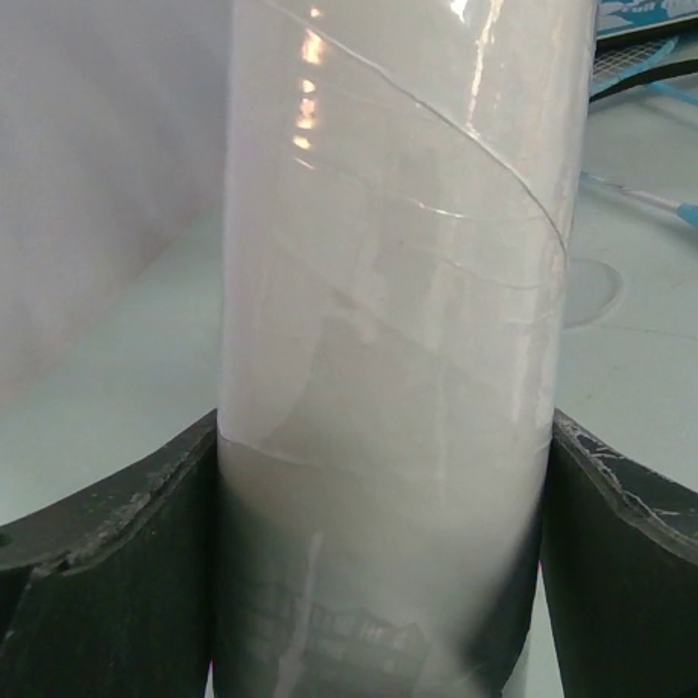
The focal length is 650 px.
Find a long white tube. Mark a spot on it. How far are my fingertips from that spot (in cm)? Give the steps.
Where the fingertips would meet: pixel (388, 413), depth ≈ 14.9 cm
Long white tube: pixel (410, 72), depth ≈ 8.7 cm
Forward = object depth − fingertip depth = 8.7 − 14.9 = -6.2 cm
Right of the fingertips ≈ 0.4 cm
Down from the fingertips ≈ -5.3 cm
Distance = √(forward² + right² + down²) = √((-6.2)² + 0.4² + (-5.3)²) = 8.2 cm
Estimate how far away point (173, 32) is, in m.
0.701
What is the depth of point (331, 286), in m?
0.092
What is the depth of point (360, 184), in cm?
8.9
